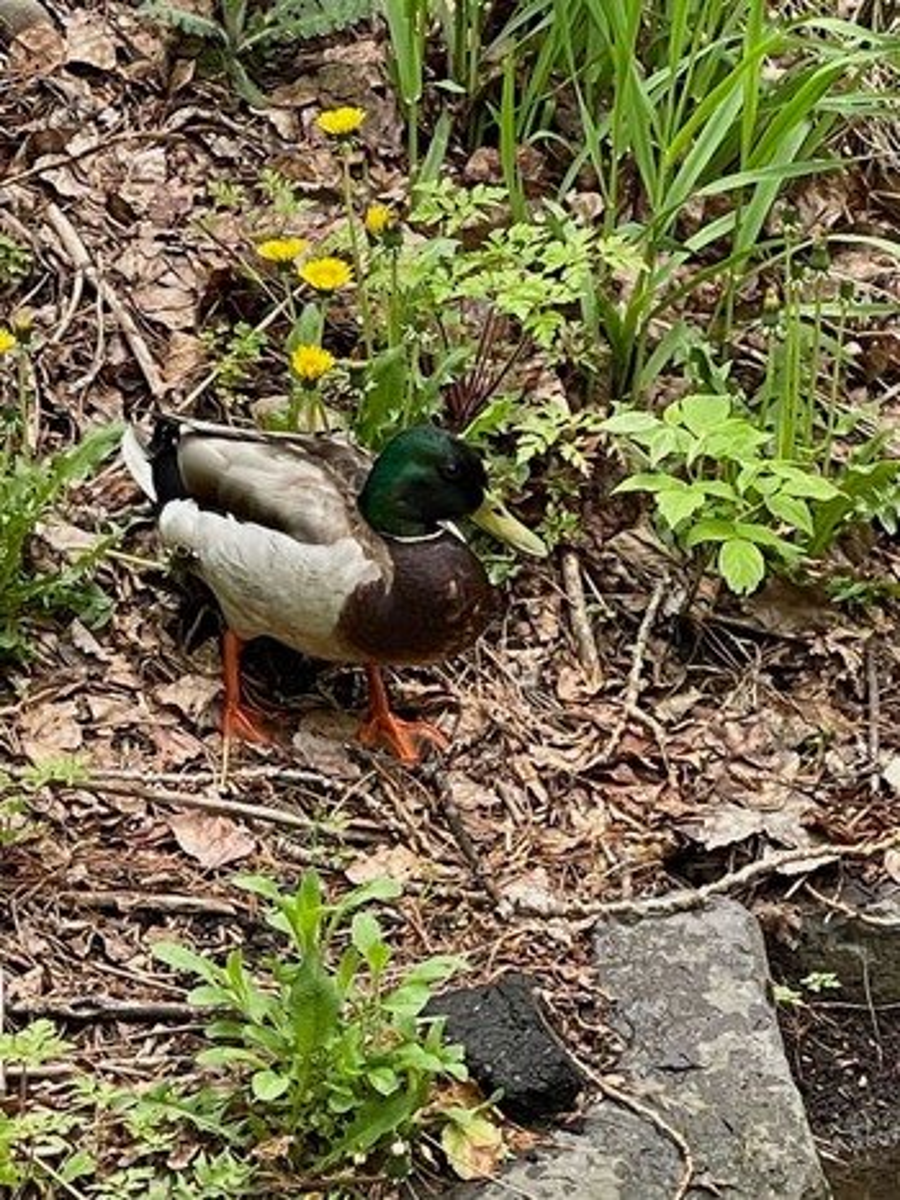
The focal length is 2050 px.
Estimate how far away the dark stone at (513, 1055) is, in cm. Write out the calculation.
Edges: (472, 987), (541, 1119)
Real span ≈ 21.0 cm
Span in pixels = √((541 - 472)² + (1119 - 987)²) = 149 px
Distance = focal length × real span / span in pixels = 2050 × 21.0 / 149 = 288.9 cm
